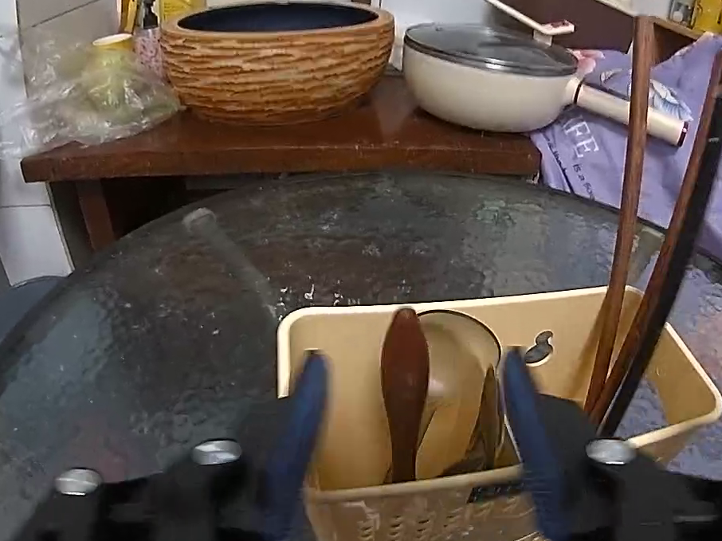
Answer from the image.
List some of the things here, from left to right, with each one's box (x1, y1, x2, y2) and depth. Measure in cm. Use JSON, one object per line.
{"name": "brown woven basin", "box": [162, 2, 394, 124], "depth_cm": 59.1}
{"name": "wooden chopstick", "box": [585, 16, 655, 413], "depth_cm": 18.2}

